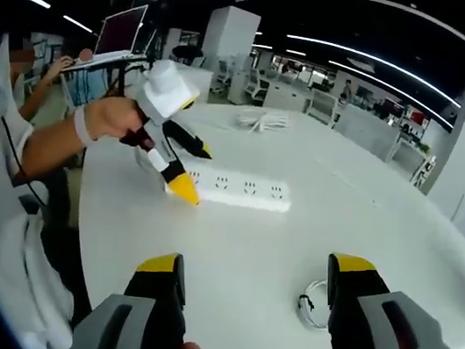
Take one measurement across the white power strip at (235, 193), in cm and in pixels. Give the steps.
Physical span ≈ 5.6 cm
Endpoints: (233, 205), (239, 172)
Span in the image = √((239 - 233)² + (205 - 172)²) = 34 px
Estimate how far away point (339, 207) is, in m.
0.370
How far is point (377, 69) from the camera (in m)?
3.546
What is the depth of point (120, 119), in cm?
19.7
